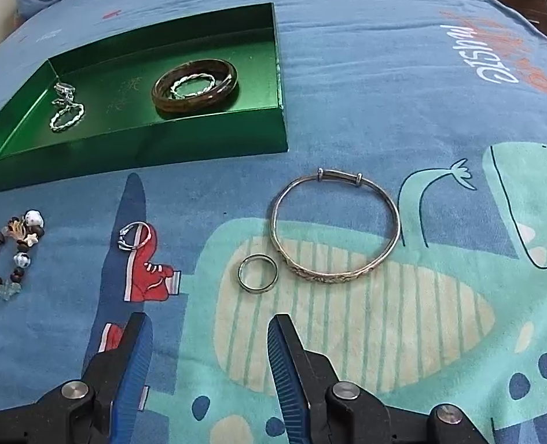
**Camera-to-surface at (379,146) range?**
The depth is 218mm.

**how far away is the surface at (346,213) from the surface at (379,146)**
The distance is about 58mm.

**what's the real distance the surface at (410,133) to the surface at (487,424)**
The distance is about 178mm.

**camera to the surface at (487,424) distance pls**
116mm or so.

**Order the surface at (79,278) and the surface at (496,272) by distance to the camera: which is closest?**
The surface at (496,272) is closer.

